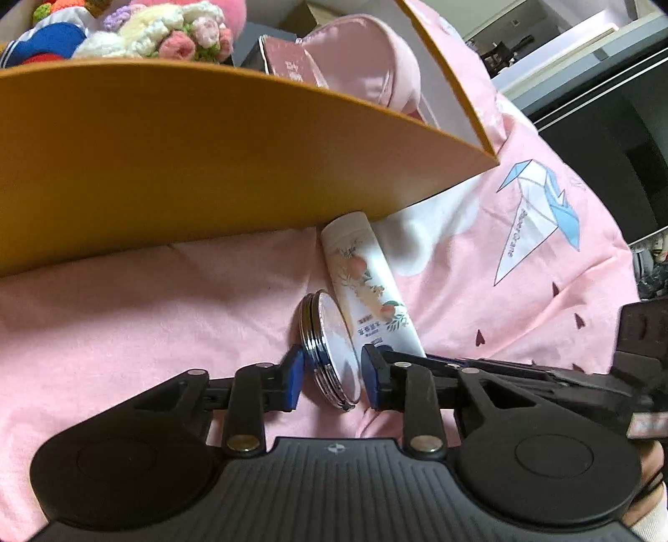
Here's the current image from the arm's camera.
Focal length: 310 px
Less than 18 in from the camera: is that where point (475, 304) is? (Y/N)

Y

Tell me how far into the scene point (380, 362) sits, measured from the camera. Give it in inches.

Somewhere near 5.0 in.

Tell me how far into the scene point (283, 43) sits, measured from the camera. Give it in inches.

4.4 in or so.

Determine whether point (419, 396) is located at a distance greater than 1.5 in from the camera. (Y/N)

Y

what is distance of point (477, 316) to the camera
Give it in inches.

10.2 in.

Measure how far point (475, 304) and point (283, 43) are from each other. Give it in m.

About 0.251 m.

